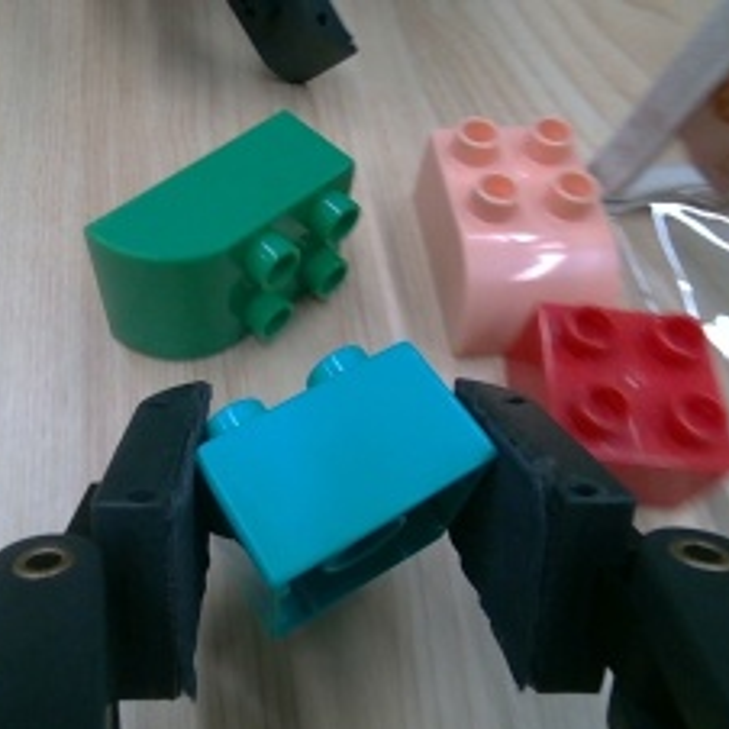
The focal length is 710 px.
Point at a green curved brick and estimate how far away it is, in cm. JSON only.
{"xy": [214, 249], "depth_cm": 11.8}
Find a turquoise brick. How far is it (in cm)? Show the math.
Location: (343, 469)
Endpoints: (237, 529), (463, 413)
Apparent size = sqrt((463 - 237)^2 + (529 - 413)^2) = 254 px
Physical size ≈ 3.0 cm
Distance from the camera = focal length * physical size / apparent size = 710 * 3.0 / 254 = 8.4 cm
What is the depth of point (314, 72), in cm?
18.0
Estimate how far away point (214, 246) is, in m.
0.118
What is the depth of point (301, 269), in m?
0.142
